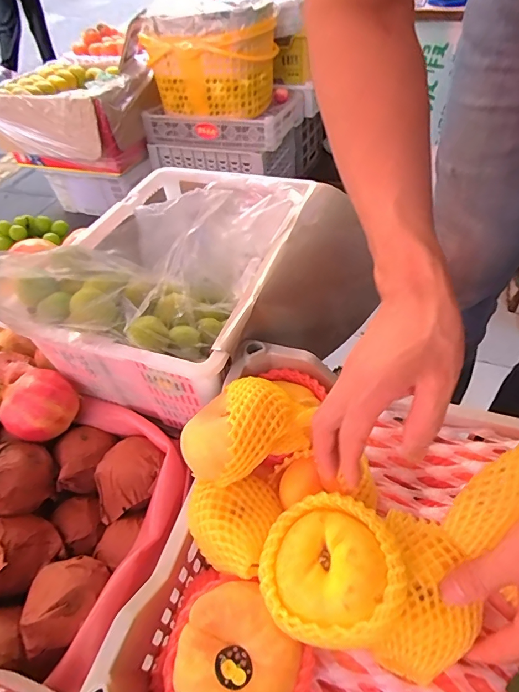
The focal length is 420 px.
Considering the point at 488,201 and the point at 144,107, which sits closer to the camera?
the point at 488,201

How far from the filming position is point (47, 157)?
1.525 meters

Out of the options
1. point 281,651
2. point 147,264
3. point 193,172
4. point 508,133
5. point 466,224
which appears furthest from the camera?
point 193,172

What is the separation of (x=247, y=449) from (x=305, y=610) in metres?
0.118

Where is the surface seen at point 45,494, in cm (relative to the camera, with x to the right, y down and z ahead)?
(-27.0, 18.7, 53.4)

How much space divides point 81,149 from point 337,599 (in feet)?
4.796

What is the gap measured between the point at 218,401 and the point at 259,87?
1222 millimetres

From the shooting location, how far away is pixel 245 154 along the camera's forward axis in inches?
52.19

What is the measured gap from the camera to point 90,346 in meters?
0.444

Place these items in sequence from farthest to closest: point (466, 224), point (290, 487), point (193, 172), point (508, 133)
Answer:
point (193, 172) > point (466, 224) > point (508, 133) > point (290, 487)

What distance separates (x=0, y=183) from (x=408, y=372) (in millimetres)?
2384

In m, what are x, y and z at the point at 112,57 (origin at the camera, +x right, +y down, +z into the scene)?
(-0.543, -1.064, 1.566)

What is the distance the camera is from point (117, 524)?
51.0 centimetres

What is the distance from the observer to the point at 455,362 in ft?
0.923

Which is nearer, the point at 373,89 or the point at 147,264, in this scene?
the point at 373,89

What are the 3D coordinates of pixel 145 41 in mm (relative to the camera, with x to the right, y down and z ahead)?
(-339, -903, 1257)

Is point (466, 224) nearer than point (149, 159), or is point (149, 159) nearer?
point (466, 224)

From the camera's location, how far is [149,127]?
1433 millimetres

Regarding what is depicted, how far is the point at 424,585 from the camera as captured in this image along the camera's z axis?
0.319 meters

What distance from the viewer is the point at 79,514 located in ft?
1.810

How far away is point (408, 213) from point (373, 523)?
0.227 meters

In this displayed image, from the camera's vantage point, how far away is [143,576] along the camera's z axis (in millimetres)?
445

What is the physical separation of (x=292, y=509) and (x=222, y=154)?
4.161 ft
